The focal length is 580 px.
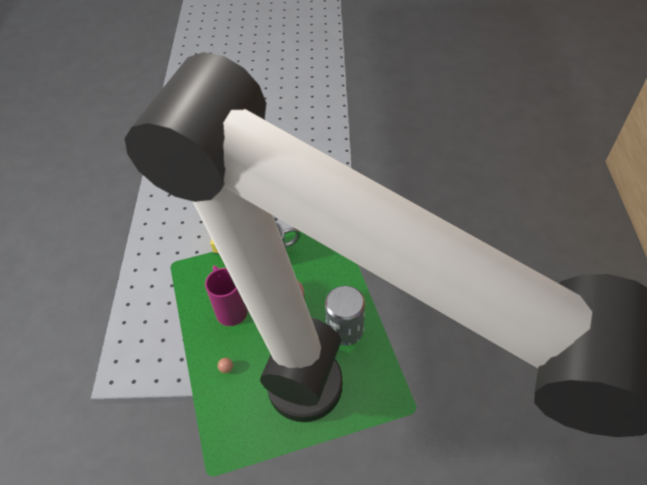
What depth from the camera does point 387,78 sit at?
2687 millimetres

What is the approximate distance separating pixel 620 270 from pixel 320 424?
143.0cm

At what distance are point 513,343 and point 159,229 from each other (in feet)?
3.19

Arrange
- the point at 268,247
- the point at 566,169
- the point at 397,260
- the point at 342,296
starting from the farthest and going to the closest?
the point at 566,169
the point at 342,296
the point at 268,247
the point at 397,260

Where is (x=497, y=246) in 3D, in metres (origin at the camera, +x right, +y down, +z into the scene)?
(0.625, 0.016, 2.094)

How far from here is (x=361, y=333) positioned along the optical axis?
3.747ft

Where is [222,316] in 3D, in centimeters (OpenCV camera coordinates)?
(-20.0, 14.6, 115.4)

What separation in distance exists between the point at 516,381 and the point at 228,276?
1067 millimetres

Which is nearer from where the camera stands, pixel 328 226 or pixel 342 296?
pixel 328 226

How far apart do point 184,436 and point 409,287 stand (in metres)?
1.36

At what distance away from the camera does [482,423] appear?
1713 millimetres

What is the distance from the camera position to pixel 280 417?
1065mm

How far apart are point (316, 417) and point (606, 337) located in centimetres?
63.0

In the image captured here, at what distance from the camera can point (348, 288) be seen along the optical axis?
3.598 feet

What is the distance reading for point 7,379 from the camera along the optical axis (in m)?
1.85

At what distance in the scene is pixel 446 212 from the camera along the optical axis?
7.213ft

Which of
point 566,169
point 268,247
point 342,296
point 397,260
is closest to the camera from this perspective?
point 397,260

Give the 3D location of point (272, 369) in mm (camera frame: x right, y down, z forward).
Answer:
(-84, 208, 955)

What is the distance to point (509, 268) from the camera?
551 mm

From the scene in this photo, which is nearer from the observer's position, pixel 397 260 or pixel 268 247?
pixel 397 260

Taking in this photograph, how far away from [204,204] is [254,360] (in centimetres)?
54.7

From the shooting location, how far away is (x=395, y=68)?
2732mm

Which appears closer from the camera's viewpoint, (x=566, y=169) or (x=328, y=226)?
(x=328, y=226)
